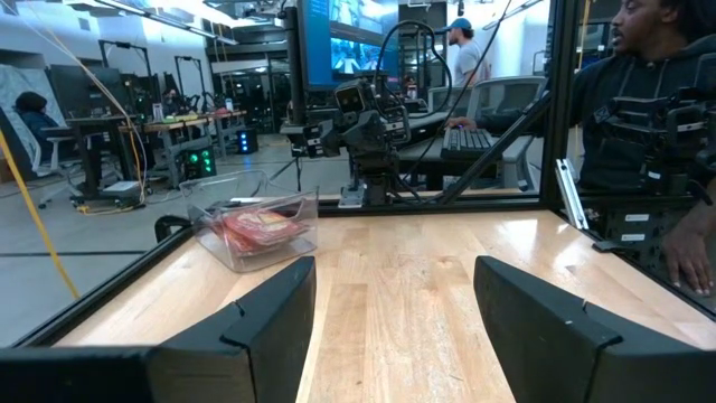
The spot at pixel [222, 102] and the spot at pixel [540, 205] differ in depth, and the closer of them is the spot at pixel [540, 205].
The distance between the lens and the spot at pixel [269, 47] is 5.19 metres.
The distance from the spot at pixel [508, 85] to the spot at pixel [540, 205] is 1.19 metres.
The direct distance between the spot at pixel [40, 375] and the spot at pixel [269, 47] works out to 5.79 metres.
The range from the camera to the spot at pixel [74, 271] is 2.58 metres.
